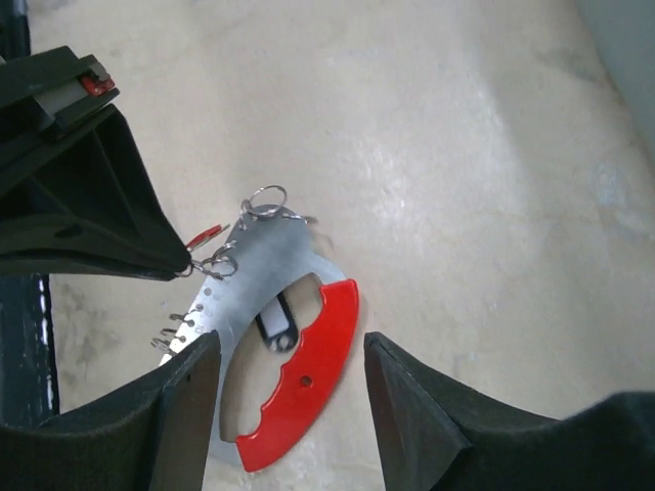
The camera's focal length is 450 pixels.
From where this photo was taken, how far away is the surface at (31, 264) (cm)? ~14.8 centimetres
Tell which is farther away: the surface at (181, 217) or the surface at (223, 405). the surface at (181, 217)
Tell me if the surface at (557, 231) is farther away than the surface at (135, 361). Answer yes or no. no
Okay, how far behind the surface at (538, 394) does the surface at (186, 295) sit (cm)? ~7.0 centimetres
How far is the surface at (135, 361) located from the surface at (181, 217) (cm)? ~10.0 centimetres
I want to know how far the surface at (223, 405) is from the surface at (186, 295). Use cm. ~7.4 centimetres
